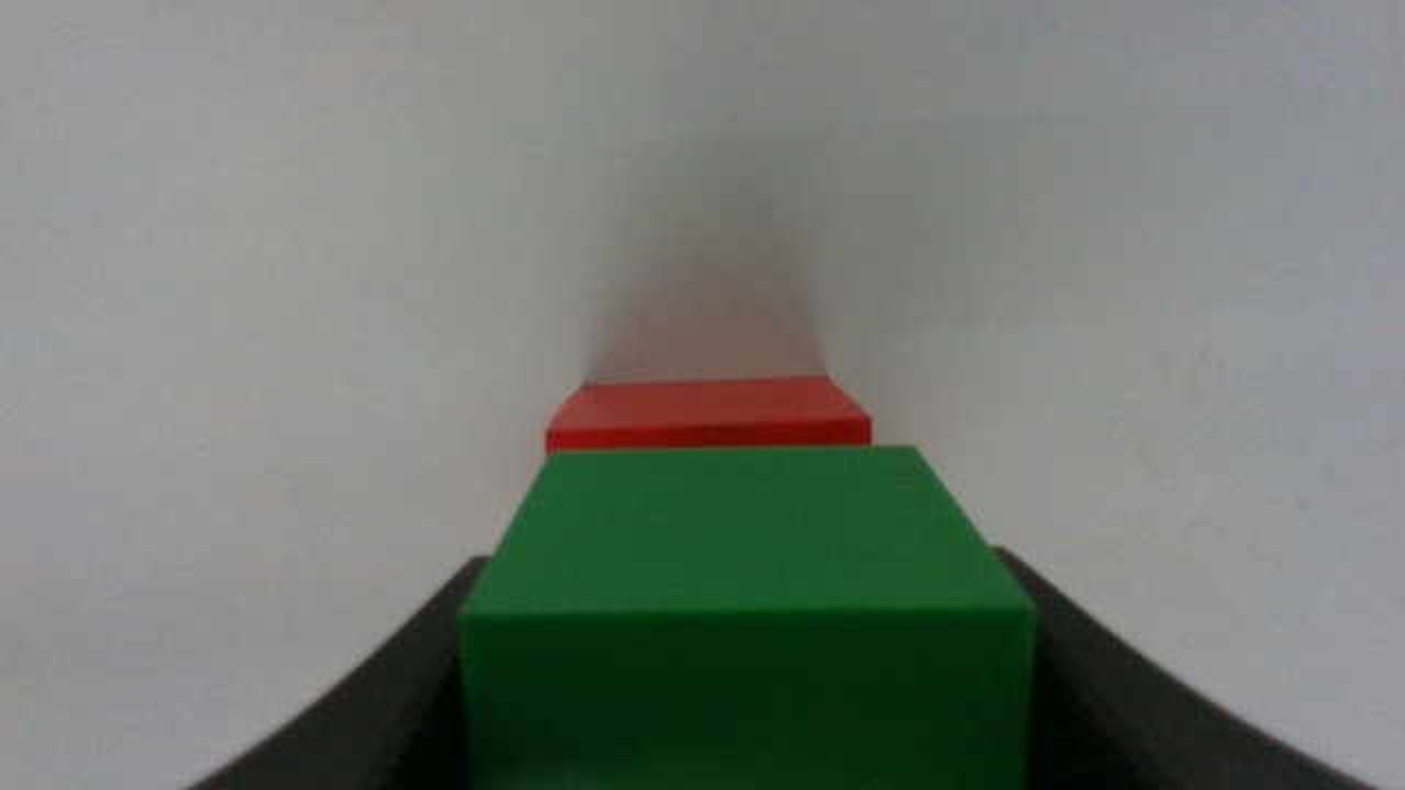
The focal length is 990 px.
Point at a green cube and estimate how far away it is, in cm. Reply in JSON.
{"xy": [747, 593], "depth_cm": 9.4}
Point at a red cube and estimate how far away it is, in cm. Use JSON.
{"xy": [707, 411], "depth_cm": 16.4}
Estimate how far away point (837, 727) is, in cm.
9.2
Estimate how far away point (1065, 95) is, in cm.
19.4
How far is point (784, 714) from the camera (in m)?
0.092
